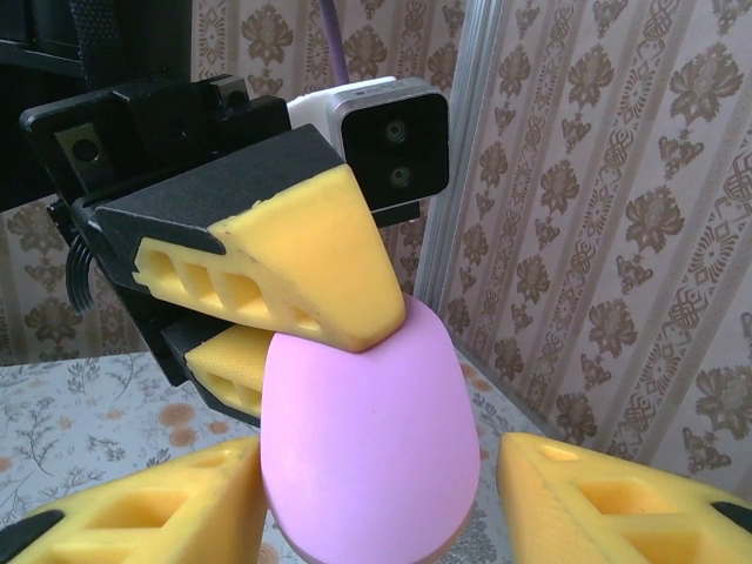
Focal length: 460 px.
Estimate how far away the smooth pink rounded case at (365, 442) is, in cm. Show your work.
Real size ≈ 3.8 cm
Endpoints: (262, 468), (471, 416)
Apparent size = √((471 - 262)² + (468 - 416)²) = 215 px
Distance from the camera = focal length · real size / apparent size = 460 · 3.8 / 215 = 8.1 cm
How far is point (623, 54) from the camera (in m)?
0.519
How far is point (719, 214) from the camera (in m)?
0.438
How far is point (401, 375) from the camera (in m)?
0.089
